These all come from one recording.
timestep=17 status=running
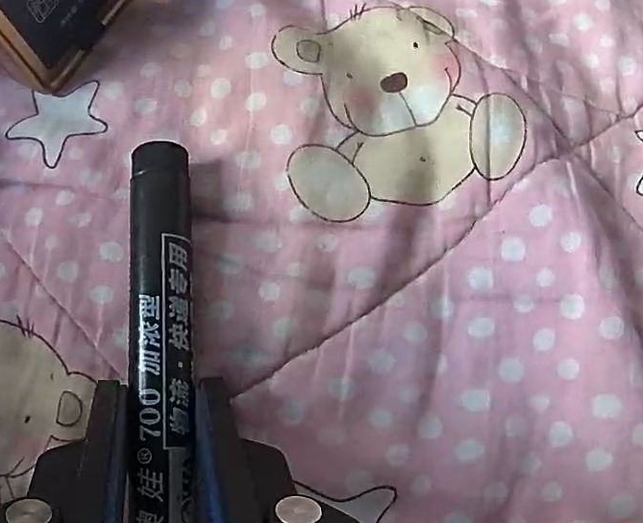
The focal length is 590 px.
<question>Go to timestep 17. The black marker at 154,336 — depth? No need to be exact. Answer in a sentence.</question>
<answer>The depth of the black marker at 154,336 is 12cm.</answer>
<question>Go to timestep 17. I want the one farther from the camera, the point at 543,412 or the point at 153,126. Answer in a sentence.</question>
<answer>Of the point at 543,412 and the point at 153,126, the more distant from the viewpoint is the point at 153,126.</answer>
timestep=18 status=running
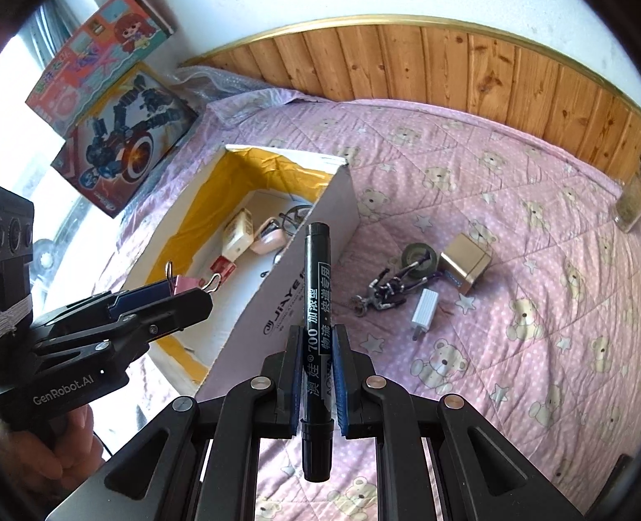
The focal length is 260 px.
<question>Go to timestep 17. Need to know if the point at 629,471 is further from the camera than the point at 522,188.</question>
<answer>No.</answer>
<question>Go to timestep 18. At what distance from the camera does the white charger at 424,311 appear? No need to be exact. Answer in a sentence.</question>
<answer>The camera is separated from the white charger at 424,311 by 26cm.</answer>
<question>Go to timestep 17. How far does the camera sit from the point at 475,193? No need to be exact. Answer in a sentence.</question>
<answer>Looking through the camera, the point at 475,193 is about 13cm away.</answer>
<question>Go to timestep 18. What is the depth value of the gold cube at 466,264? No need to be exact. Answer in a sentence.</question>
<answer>The image puts the gold cube at 466,264 at a depth of 26cm.</answer>
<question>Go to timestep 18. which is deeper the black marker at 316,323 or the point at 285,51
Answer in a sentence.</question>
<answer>When the black marker at 316,323 and the point at 285,51 are compared by camera distance, the farther is the point at 285,51.</answer>
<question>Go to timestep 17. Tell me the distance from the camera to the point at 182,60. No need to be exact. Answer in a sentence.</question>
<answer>The distance from the camera to the point at 182,60 is 15cm.</answer>
